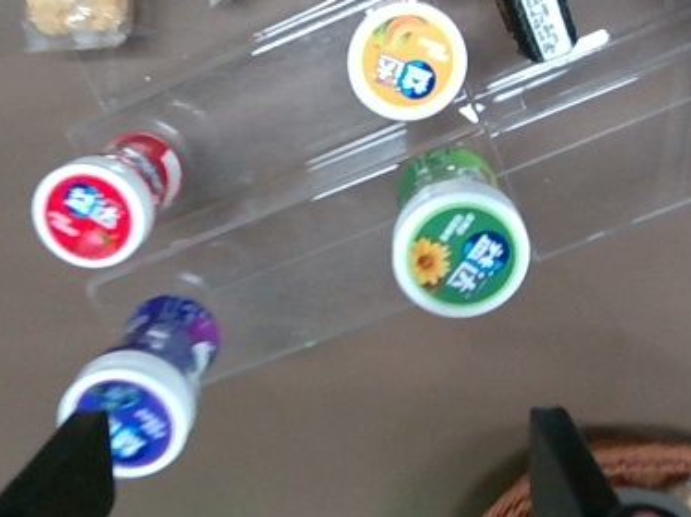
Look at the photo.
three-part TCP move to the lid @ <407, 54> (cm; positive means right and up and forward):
(+2.5, +8.4, +18.2)
